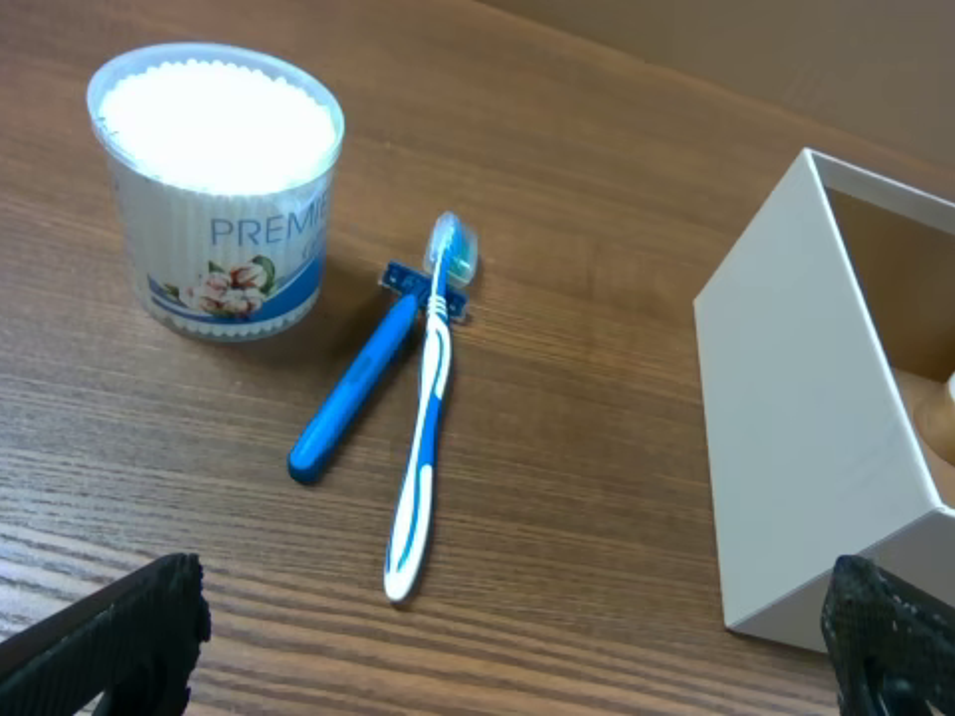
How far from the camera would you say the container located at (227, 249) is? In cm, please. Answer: 22.1 cm.
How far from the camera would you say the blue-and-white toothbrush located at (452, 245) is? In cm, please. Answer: 30.6 cm.
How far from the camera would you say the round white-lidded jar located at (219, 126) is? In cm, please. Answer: 22.0 cm.
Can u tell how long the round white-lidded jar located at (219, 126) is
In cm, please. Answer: 11.0 cm.
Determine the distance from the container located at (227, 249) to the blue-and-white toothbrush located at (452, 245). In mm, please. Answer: 110 mm.
